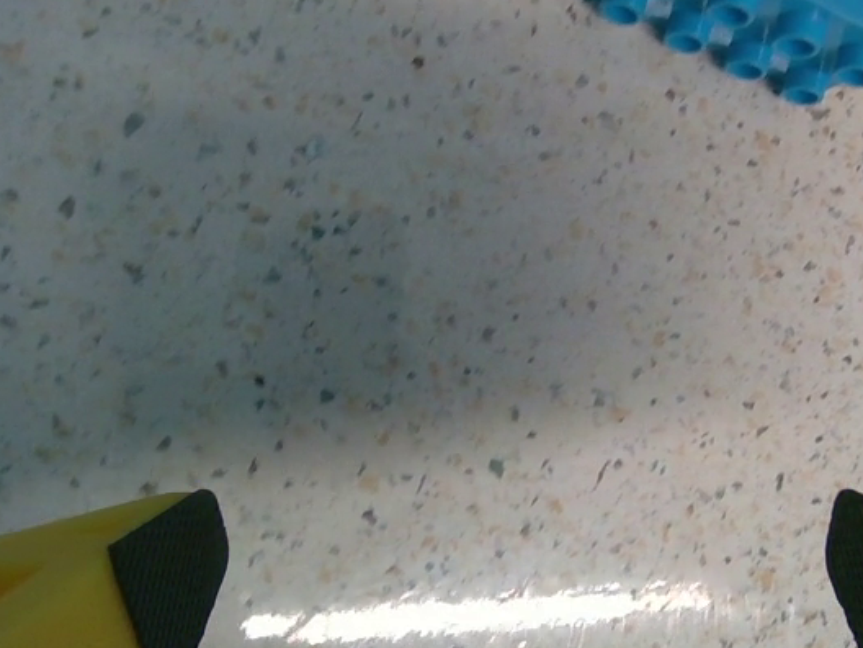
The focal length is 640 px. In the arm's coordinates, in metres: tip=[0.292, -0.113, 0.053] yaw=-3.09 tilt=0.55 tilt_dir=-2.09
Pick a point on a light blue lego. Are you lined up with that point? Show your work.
Light blue lego: at (803, 0)
Spot straight below the gripper: (463, 455)
Error right in the picture ≈ 0.058 m
Error up in the picture ≈ 0.089 m
Picture right, in the arm's axes = (cos(yaw), sin(yaw)) = (cos(-3.09), sin(-3.09)) = (-0.999, -0.052)
Picture up, in the arm's axes = (-sin(yaw), cos(yaw)) = (0.052, -0.999)
Move = error right * picture right + error up * picture up = 0.058 * (-0.999, -0.052) + 0.089 * (0.052, -0.999) = (-0.053, -0.092) m
Goal = tip + move = (0.292, -0.113) + (-0.053, -0.092) = (0.239, -0.205) m
Distance to move = sqrt((-0.053)^2 + (-0.092)^2) = 0.106 m
Lined up (within 0.02 m)? 0.106 >= 0.02, so no
